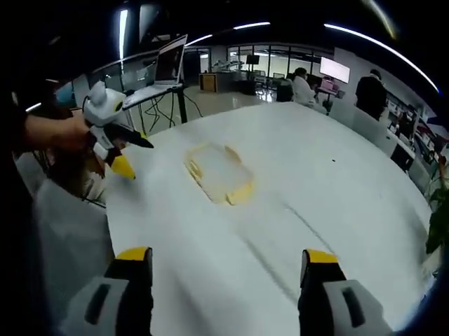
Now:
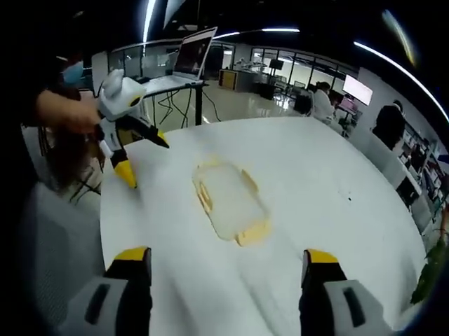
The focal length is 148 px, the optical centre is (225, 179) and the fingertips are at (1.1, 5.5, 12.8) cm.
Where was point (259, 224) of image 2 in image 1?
[245, 185]
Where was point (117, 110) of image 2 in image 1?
[105, 115]
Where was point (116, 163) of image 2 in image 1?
[112, 160]
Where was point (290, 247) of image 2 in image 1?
[277, 201]
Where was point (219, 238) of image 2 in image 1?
[212, 201]
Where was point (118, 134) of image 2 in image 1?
[108, 137]
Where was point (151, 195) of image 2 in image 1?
[150, 187]
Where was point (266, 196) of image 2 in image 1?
[250, 164]
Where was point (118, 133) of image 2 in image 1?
[108, 136]
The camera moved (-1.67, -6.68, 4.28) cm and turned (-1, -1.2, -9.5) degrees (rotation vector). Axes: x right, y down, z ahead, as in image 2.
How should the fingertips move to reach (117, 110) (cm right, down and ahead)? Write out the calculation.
Same point in image 1: (105, 115)
Lens distortion: too large to triangulate
Depth ≈ 17.7 cm
Right of the camera ≈ -17.9 cm
Down from the camera ≈ -11.4 cm
From the fingertips = (right, down, depth) − fingertips = (-17.9, -11.4, 17.7) − (1.1, 5.5, 12.8) = (-19.0, -16.9, 4.9) cm
Between the fingers? no
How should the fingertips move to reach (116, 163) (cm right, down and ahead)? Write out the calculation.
Same point in image 1: (112, 160)
Lens distortion: too large to triangulate
Depth ≈ 19.3 cm
Right of the camera ≈ -17.9 cm
Down from the camera ≈ -2.6 cm
From the fingertips = (right, down, depth) − fingertips = (-17.9, -2.6, 19.3) − (1.1, 5.5, 12.8) = (-19.0, -8.1, 6.5) cm
Between the fingers? no
